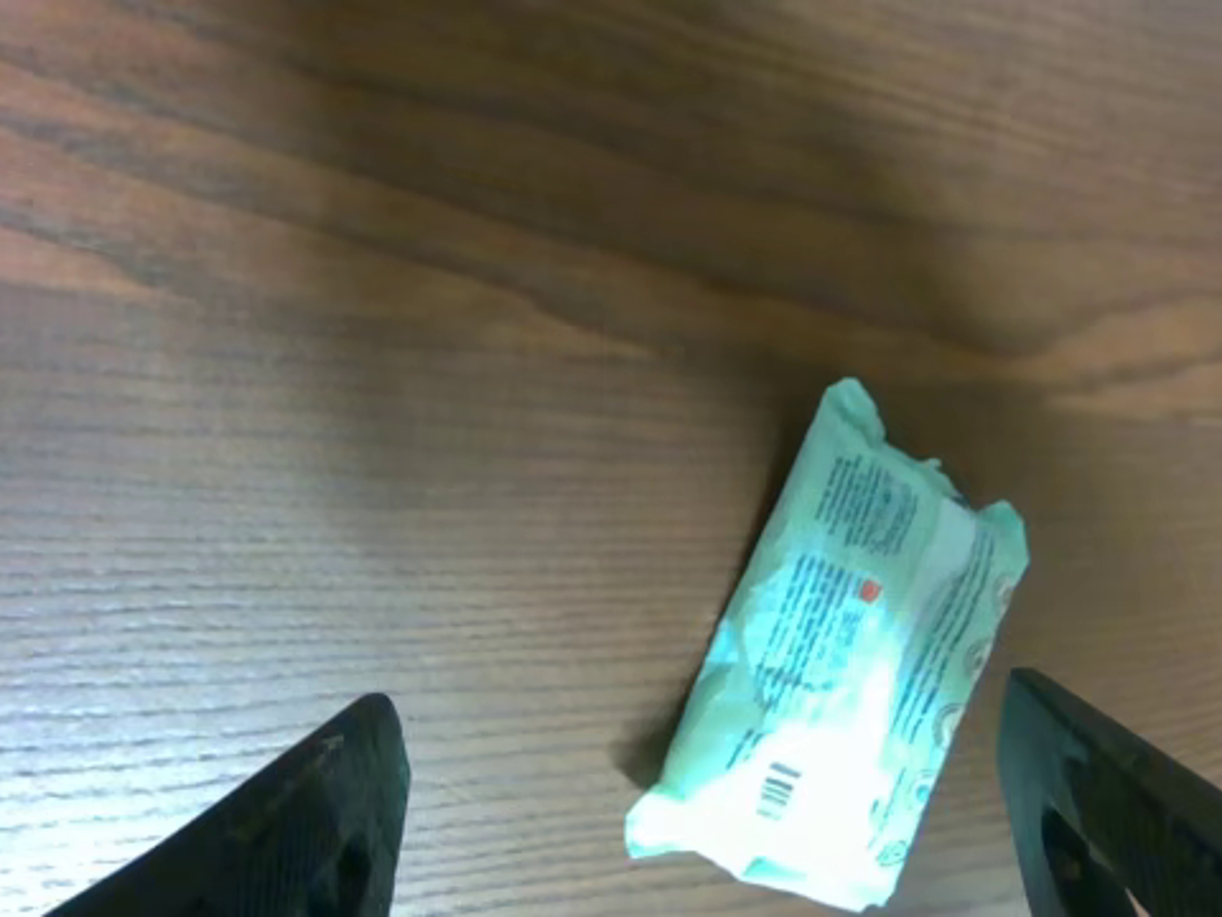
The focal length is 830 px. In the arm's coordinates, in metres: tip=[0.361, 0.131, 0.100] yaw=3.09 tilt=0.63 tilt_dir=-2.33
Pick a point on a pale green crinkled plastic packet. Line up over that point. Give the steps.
Pale green crinkled plastic packet: pixel (869, 602)
Where the gripper would land: (481, 615)
Offset right in the image ≈ 0.089 m
Offset up in the image ≈ 0.003 m
Image right, in the arm's axes = (cos(yaw), sin(yaw)) = (cos(3.09), sin(3.09)) = (-0.999, 0.052)
Image up, in the arm's axes = (-sin(yaw), cos(yaw)) = (-0.052, -0.999)
Move = offset right × image right + offset up × image up = 0.089 × (-0.999, 0.052) + 0.003 × (-0.052, -0.999) = (-0.089, 0.002) m
New position = tip + move = (0.361, 0.131) + (-0.089, 0.002) = (0.272, 0.133) m
Length of the move = √((-0.089)² + 0.002²) = 0.089 m
Lined up before moving (within 0.02 m)? 0.089 ≥ 0.02, so no
